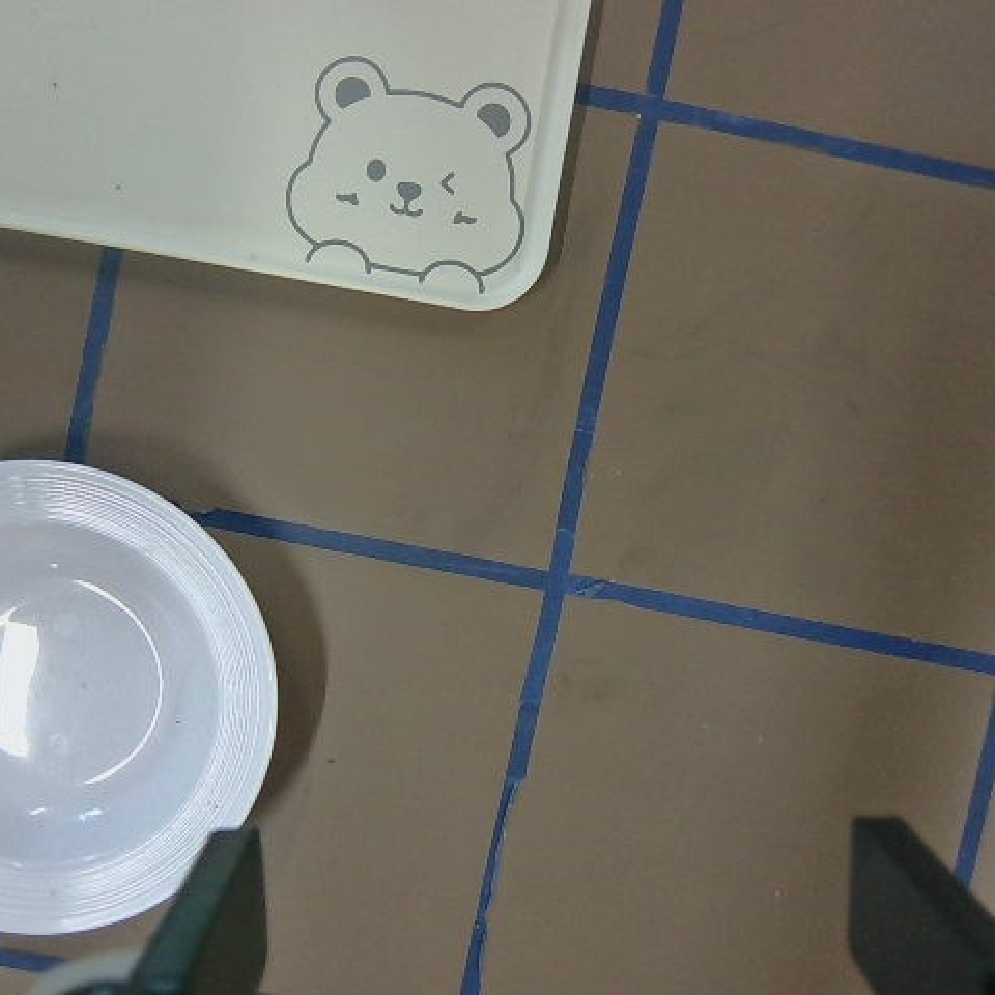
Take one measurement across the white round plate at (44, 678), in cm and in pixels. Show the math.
Real span: about 22.5 cm
Edges: (43, 463), (43, 931)
Apparent span = 931 - 463 = 468 px
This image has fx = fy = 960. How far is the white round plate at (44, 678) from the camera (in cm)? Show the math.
Distance from the camera = focal length * real span / apparent span = 960 * 22.5 / 468 = 46.2 cm
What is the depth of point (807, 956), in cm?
49.8
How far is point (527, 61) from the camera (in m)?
0.47
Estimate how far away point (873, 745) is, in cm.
49.3
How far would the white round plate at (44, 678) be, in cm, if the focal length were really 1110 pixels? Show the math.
Distance from the camera = focal length * real span / apparent span = 1110 * 22.5 / 468 = 53.4 cm
